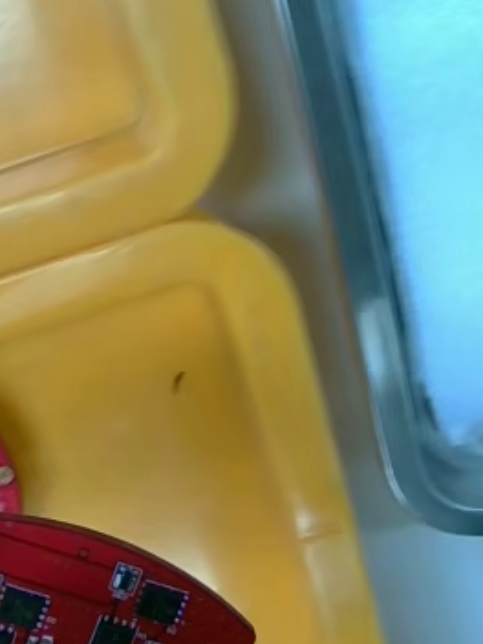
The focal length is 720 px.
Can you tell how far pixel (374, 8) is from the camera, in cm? Approx. 21.7 centimeters.
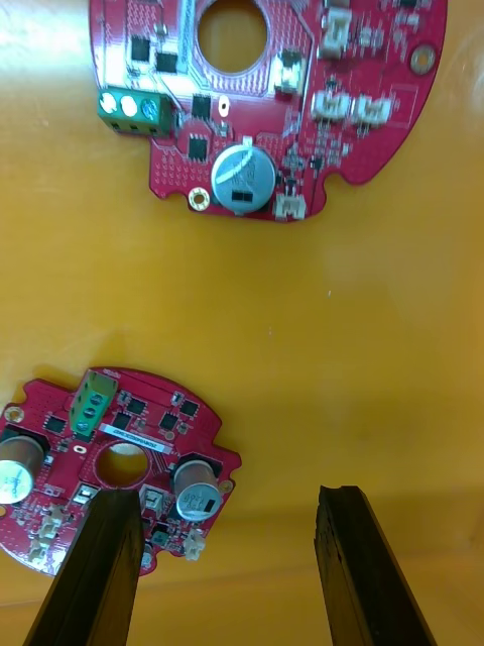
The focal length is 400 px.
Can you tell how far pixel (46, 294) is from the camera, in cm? Approx. 12.9 centimeters.
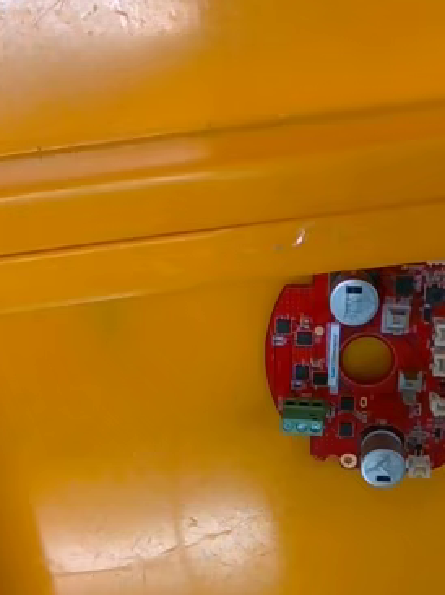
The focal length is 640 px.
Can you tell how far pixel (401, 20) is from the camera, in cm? Approx. 20.4 centimeters.
